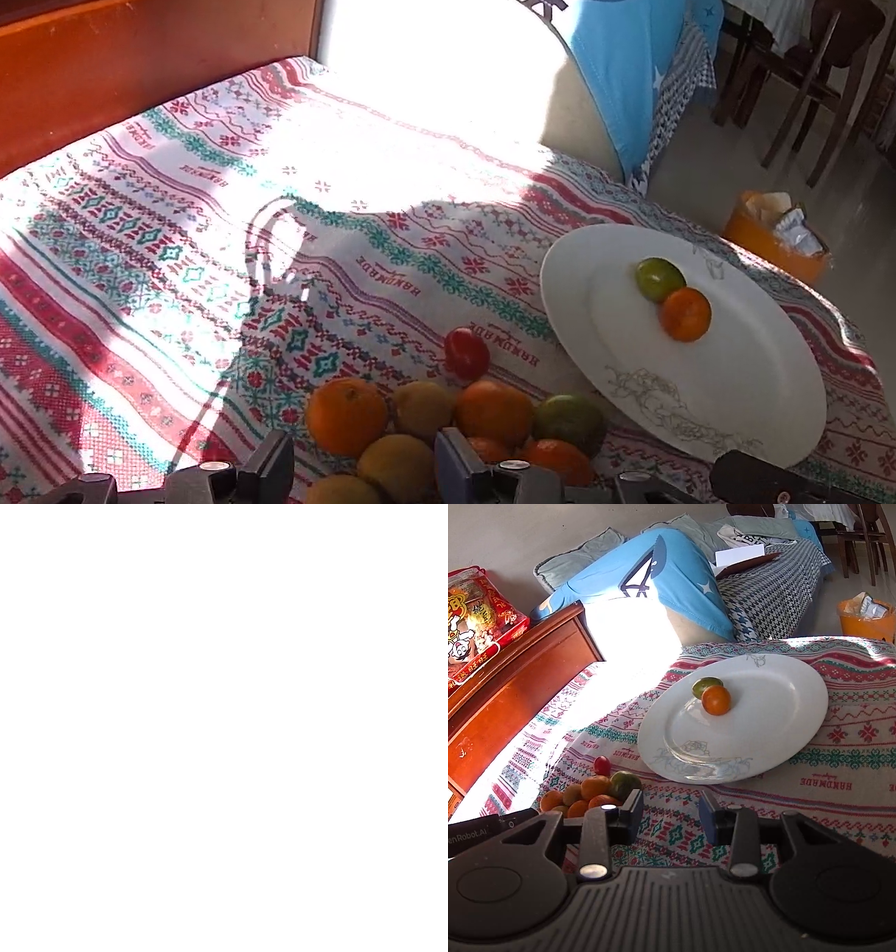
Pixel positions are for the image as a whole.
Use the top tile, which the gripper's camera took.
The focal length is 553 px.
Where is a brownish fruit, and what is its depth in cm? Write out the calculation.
Location: (400, 468)
Edges: (371, 444), (432, 492)
Span in the image = √((432 - 371)² + (492 - 444)²) = 78 px
True span ≈ 2.9 cm
Depth = focal length · true span / span in the image = 553 · 2.9 / 78 = 20.6 cm
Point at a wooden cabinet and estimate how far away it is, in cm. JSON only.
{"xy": [56, 21], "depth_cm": 26.5}
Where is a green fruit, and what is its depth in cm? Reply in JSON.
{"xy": [658, 278], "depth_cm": 29.6}
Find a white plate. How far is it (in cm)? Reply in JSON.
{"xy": [734, 390], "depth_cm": 26.2}
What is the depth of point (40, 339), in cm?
22.1
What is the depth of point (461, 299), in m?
0.292
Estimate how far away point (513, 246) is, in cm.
34.1
